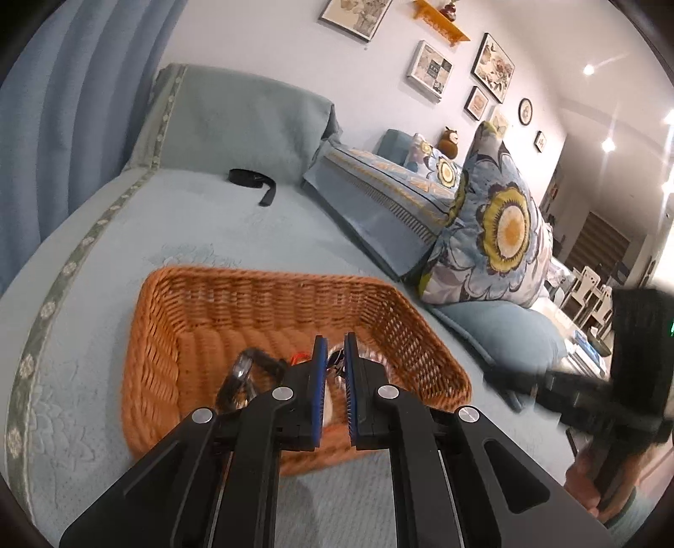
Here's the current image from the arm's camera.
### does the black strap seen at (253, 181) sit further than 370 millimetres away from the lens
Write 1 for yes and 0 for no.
1

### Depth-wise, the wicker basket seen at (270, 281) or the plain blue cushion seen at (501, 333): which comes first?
wicker basket

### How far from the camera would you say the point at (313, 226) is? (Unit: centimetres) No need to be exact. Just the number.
67

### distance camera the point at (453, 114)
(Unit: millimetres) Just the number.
1363

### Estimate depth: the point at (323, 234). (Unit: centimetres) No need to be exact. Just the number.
64

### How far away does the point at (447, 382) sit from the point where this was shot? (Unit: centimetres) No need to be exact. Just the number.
24

